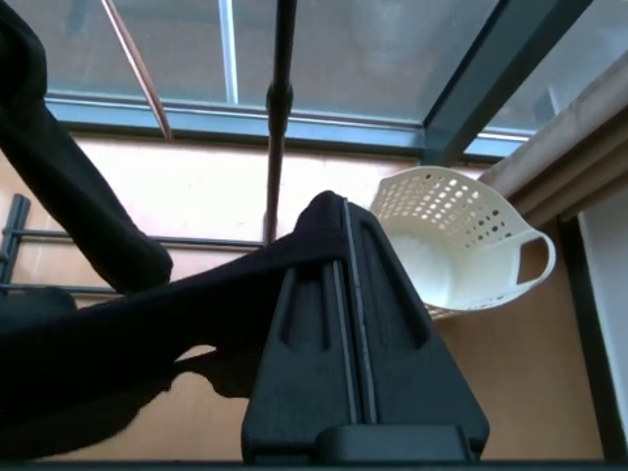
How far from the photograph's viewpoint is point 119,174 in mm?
1359

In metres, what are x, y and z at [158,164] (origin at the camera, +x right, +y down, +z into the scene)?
(-0.513, -0.236, 1.391)

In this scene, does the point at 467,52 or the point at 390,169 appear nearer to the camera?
the point at 467,52

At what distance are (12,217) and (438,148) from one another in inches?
52.03

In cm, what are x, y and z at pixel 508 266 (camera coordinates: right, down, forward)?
(51.5, 8.2, 112.8)

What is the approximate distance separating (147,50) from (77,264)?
658mm

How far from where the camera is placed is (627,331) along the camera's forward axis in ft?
3.990

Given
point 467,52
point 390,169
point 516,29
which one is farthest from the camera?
point 390,169

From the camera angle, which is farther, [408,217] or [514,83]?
[408,217]

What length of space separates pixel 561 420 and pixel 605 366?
209mm

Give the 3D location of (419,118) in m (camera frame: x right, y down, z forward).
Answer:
(0.363, -0.403, 1.464)

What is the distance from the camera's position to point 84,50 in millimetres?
1180

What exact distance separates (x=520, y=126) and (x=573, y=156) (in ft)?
1.296

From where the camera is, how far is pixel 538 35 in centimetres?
89.7

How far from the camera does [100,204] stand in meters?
0.478

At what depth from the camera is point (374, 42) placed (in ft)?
3.768

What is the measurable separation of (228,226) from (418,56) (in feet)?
2.476

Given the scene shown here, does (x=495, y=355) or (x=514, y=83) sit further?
(x=495, y=355)

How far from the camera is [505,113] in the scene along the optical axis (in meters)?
1.361

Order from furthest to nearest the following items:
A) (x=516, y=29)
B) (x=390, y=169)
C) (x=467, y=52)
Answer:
(x=390, y=169)
(x=467, y=52)
(x=516, y=29)

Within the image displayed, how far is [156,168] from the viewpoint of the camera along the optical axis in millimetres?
1384

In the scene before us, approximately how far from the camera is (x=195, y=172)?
139.9 cm

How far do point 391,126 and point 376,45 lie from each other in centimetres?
36.6
